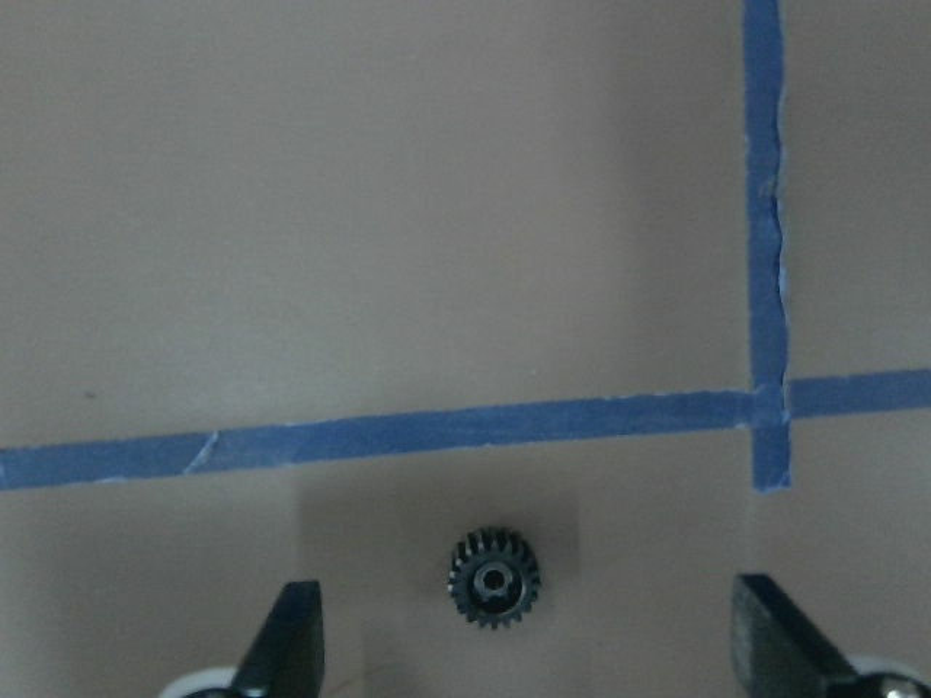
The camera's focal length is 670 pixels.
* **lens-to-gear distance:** 16 centimeters
